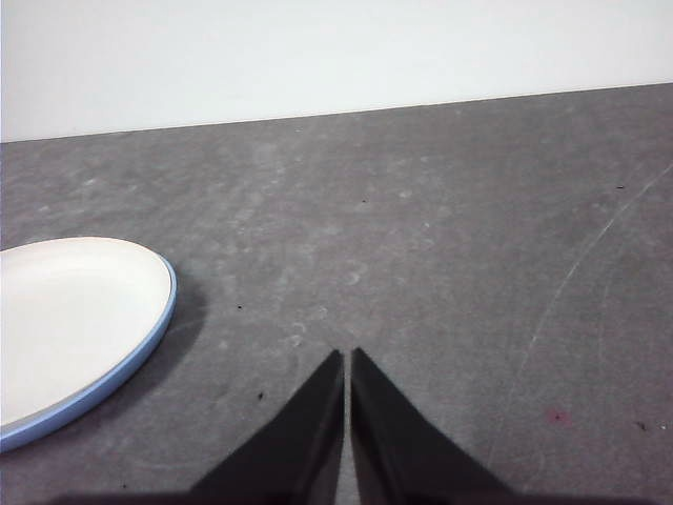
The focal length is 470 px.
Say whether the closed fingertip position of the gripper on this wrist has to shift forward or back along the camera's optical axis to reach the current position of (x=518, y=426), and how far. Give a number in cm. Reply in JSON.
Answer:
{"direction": "forward", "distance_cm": 11.4}

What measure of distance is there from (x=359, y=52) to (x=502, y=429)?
0.573 meters

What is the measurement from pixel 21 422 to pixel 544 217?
38.5 cm

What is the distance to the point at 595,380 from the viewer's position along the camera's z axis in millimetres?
255

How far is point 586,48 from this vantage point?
62.9cm

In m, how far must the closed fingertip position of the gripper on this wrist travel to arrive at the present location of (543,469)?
0.147

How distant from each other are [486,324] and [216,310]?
190mm

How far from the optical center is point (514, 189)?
444 mm

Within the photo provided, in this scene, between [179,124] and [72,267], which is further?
[179,124]

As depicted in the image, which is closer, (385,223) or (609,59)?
(385,223)

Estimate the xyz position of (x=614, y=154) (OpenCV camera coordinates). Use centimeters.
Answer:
(27.2, -9.8, 48.0)

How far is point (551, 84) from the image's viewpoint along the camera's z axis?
0.660 m

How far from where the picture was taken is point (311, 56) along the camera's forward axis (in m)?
0.682

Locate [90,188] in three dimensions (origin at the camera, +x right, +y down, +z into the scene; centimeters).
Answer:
(-31.6, -7.8, 59.3)

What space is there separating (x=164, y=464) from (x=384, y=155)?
16.16 inches

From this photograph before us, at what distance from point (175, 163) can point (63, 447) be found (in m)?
0.439

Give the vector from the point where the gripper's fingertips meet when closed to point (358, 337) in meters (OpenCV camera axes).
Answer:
(0.008, 0.026, 0.182)

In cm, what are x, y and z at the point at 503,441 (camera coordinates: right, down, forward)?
(7.7, 9.2, 23.1)

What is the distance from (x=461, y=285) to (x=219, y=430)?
0.185m

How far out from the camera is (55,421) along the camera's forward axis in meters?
0.251

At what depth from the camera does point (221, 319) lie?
33.9 centimetres

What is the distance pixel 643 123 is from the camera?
21.02 inches

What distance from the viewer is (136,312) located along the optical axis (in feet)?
1.124

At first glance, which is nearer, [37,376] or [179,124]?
[37,376]

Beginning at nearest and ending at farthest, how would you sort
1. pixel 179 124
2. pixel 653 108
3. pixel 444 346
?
1. pixel 444 346
2. pixel 653 108
3. pixel 179 124

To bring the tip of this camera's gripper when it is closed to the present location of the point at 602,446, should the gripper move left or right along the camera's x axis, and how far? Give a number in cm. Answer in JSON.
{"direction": "right", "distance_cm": 11.9}

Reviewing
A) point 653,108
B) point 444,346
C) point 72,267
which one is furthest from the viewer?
point 653,108
